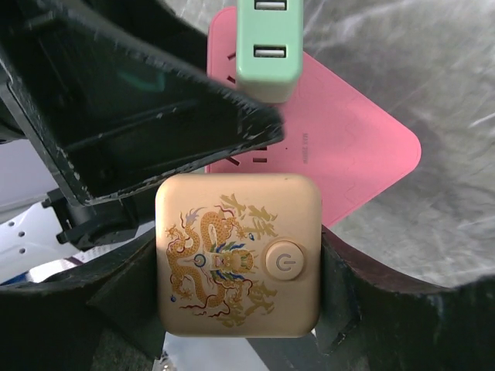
| the mint green rectangular USB adapter observed depth | 11.8 cm |
| the round power button at (284, 261) distance from the mint green rectangular USB adapter at (267, 54) | 7.8 cm |
| the round power button - width | 1.3 cm |
